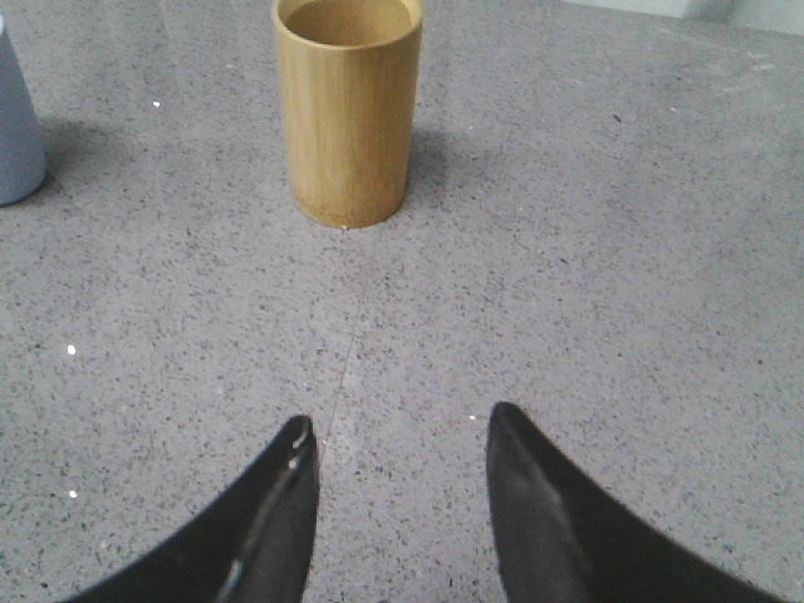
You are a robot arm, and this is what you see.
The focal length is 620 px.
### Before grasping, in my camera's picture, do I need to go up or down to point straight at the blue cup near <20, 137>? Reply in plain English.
Up, toward the blue cup near <20, 137>.

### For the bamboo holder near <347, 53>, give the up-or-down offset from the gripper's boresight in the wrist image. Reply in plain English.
You need 71 mm up.

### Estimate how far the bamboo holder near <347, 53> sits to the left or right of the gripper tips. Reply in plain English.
Probably 30 mm left.

